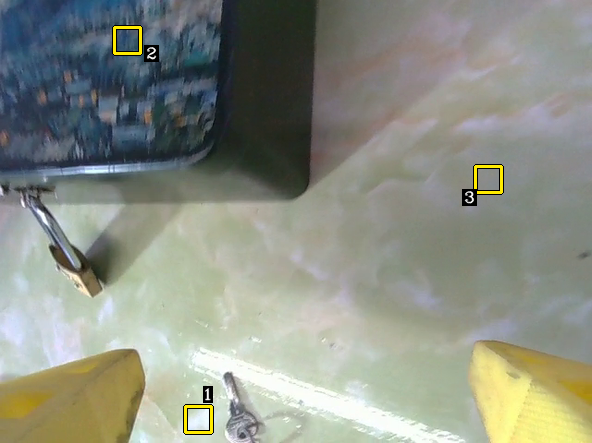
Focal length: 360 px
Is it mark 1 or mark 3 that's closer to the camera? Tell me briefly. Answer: Weighing mark 1 against mark 3 for camera distance, the nearer is mark 3.
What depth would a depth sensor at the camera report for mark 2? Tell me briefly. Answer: Measured from the camera, mark 2 is 11.6 cm away.
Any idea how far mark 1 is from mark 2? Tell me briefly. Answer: distance from mark 1 to mark 2 is roughly 18.1 cm
